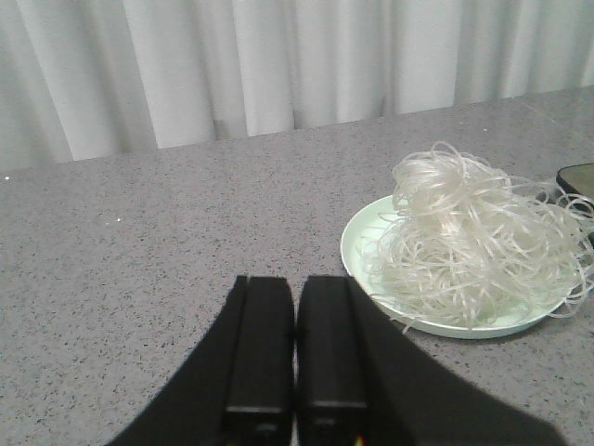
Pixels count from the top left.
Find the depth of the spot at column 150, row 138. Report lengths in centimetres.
Roughly 69.1 cm from the viewpoint.

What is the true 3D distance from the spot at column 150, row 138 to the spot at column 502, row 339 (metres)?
I'd say 0.554 m.

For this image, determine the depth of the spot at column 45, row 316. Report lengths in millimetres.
I'd say 384 mm.

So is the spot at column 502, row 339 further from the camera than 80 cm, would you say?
No

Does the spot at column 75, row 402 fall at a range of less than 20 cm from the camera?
No

